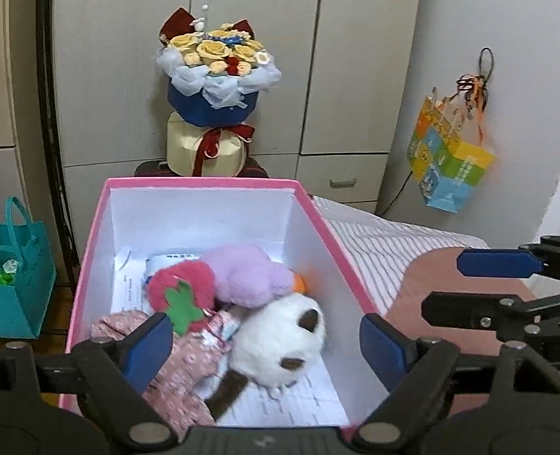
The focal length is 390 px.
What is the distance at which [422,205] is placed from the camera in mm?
1213

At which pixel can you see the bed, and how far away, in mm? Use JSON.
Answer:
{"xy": [379, 241], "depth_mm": 553}

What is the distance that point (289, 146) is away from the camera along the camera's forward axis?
1187mm

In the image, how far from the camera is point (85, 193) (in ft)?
3.384

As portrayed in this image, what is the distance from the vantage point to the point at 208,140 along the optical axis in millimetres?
856

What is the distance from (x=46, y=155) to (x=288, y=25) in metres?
0.705

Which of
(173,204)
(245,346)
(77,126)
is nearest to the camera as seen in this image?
(245,346)

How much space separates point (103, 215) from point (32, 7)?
1051 mm

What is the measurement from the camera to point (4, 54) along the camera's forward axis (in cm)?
81.7

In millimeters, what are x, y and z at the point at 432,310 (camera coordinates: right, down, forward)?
(83, 45, 199)

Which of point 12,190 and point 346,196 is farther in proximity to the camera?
point 346,196

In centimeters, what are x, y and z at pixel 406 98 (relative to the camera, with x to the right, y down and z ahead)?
(43.3, -43.6, 123.8)

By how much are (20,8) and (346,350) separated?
1209mm

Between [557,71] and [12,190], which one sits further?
[12,190]

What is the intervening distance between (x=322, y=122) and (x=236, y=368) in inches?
38.94

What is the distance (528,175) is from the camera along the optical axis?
766mm

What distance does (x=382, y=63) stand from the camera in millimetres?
1129

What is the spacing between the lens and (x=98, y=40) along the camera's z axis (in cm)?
82.5
